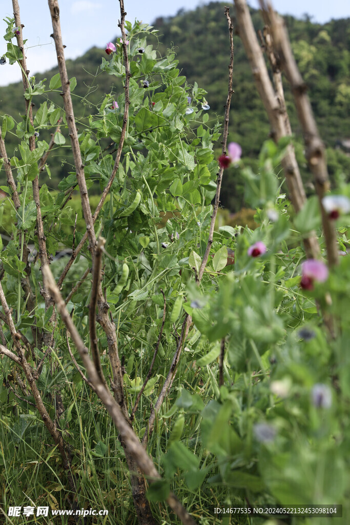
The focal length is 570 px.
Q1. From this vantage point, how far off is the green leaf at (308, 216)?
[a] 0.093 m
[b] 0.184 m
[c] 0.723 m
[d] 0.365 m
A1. c

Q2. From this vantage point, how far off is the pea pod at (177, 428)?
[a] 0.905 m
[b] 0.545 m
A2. a

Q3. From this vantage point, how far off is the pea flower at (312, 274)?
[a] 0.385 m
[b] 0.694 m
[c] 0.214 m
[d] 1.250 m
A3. b

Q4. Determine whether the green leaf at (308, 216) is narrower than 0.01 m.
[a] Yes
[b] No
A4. b

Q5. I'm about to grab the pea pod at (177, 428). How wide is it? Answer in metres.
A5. 0.017 m

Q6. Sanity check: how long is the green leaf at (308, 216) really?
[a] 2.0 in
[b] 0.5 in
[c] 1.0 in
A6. a

